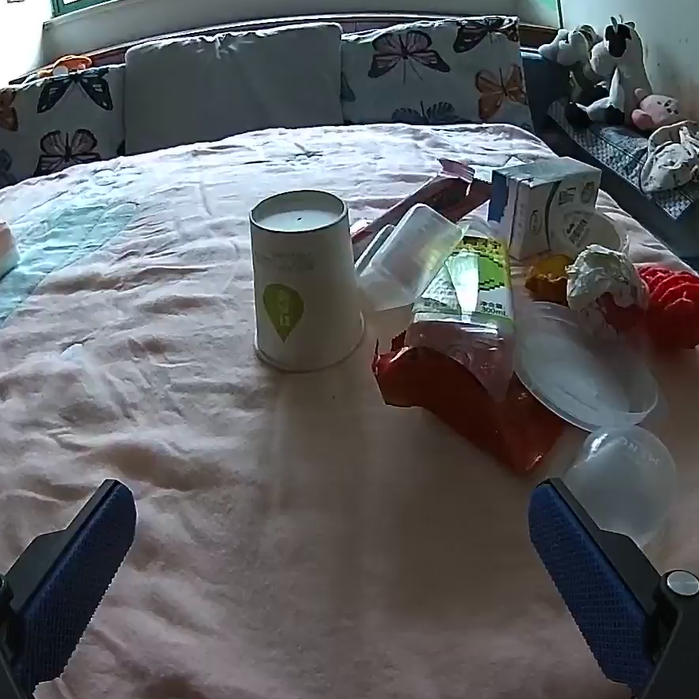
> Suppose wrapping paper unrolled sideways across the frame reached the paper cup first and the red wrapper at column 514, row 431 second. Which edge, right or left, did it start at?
Left
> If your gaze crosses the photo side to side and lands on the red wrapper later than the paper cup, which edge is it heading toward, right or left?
Right
